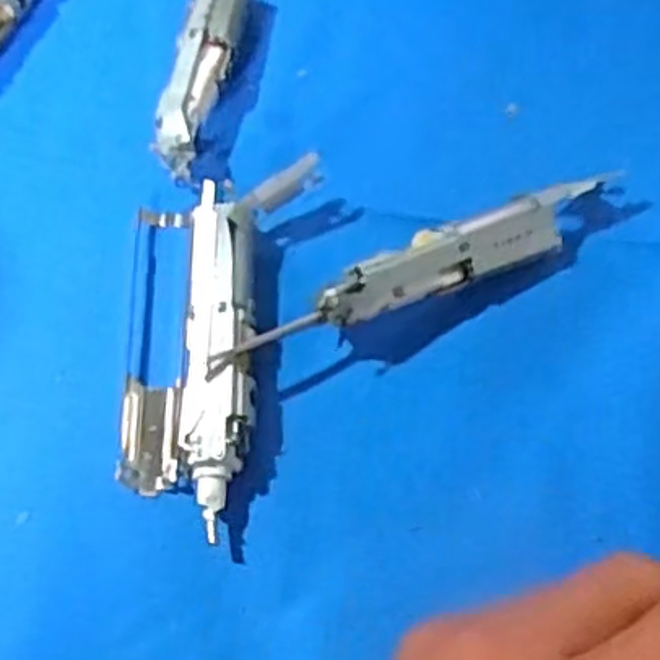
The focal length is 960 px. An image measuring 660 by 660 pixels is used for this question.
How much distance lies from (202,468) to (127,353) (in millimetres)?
49

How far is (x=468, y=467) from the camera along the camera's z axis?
29.0 centimetres

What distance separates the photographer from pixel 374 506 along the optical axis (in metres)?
0.286

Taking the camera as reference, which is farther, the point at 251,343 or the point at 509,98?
the point at 509,98

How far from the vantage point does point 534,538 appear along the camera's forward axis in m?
0.283

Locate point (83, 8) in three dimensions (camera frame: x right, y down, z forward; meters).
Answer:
(-0.089, -0.116, 0.353)

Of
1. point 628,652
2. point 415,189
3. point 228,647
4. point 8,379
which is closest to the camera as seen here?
point 628,652

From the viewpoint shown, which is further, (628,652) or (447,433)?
(447,433)

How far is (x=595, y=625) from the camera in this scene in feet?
0.657

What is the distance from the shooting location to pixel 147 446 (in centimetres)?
28.7

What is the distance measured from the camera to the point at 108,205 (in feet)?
1.056

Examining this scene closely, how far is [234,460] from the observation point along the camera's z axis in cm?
28.2

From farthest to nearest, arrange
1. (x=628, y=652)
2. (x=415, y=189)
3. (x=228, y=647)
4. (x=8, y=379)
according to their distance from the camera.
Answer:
(x=415, y=189), (x=8, y=379), (x=228, y=647), (x=628, y=652)

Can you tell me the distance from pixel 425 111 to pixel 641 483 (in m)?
0.148

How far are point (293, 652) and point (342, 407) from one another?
7.4 centimetres

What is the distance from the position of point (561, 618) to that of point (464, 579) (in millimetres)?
78

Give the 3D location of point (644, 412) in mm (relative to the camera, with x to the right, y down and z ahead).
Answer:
(97, 25, 291)

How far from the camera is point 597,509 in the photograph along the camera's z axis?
284 millimetres

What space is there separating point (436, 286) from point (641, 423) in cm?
7.6

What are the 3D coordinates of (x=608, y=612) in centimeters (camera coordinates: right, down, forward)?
(6.0, 6.1, 20.3)

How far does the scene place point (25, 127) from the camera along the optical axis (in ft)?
1.098

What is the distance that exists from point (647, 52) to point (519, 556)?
188 millimetres

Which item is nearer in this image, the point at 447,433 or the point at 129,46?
the point at 447,433
